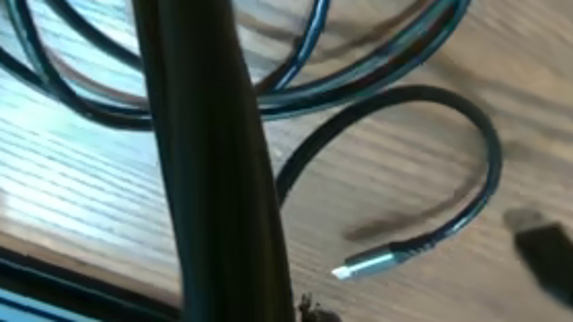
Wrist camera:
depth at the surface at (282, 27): 20.6 centimetres.
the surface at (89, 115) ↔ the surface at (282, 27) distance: 7.9 centimetres.
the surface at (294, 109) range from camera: 22.5 centimetres.
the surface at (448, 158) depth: 24.6 centimetres.
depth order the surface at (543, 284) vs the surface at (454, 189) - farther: The surface at (543, 284).
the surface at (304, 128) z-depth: 23.7 centimetres.
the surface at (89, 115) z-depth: 23.6 centimetres.
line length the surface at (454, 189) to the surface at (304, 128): 6.6 centimetres.
